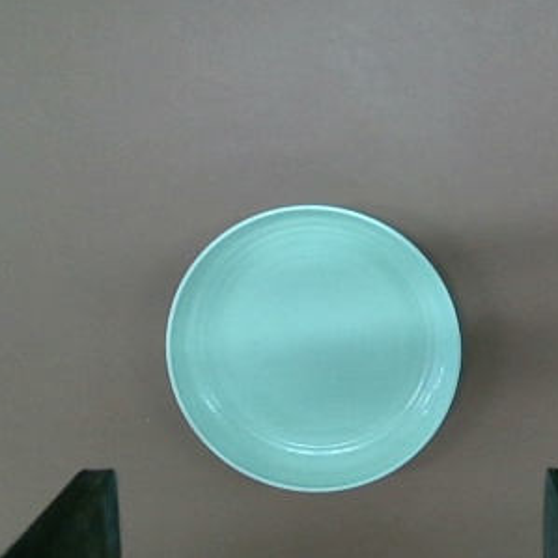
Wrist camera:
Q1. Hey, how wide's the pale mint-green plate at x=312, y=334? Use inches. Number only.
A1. 7.7

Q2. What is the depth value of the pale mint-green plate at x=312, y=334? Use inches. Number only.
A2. 19.8

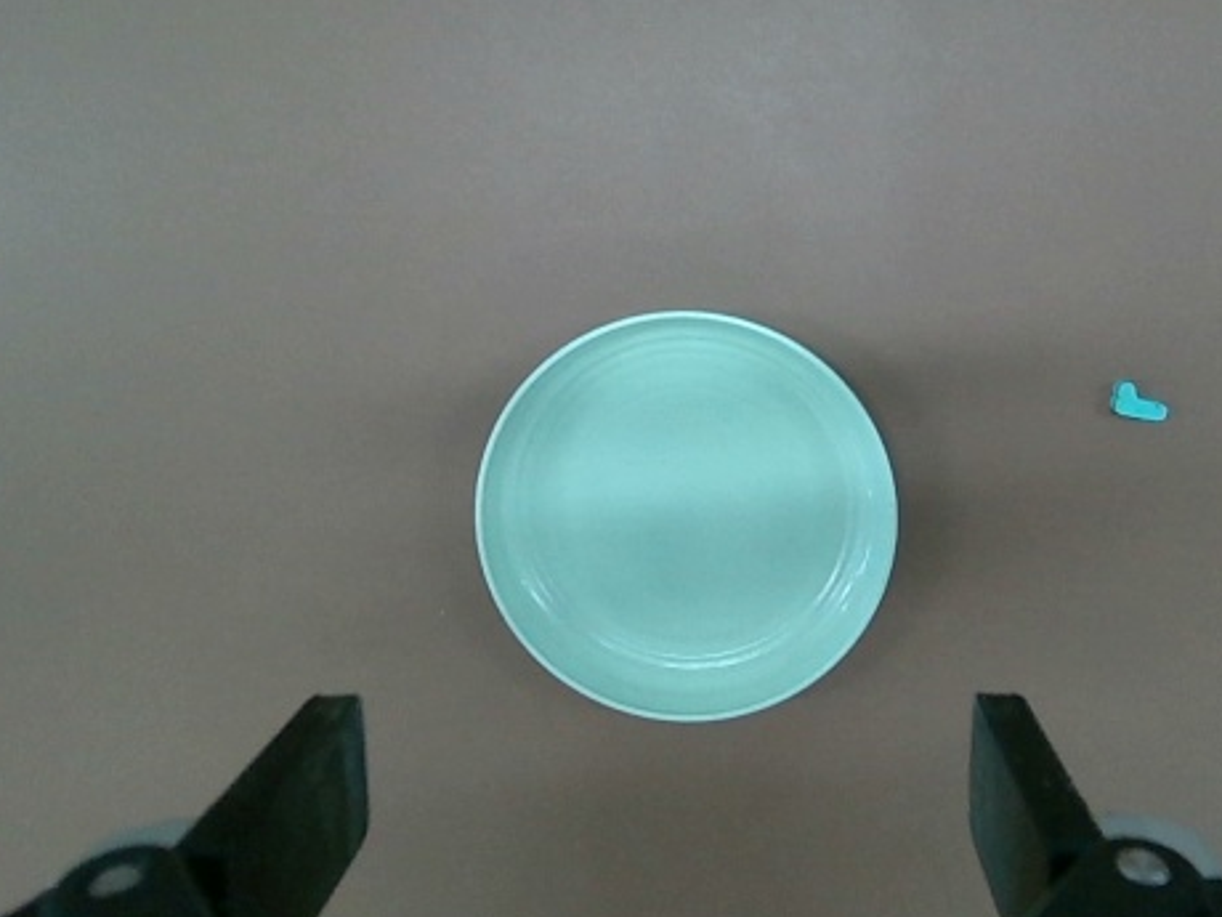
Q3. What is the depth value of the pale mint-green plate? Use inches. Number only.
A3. 19.7

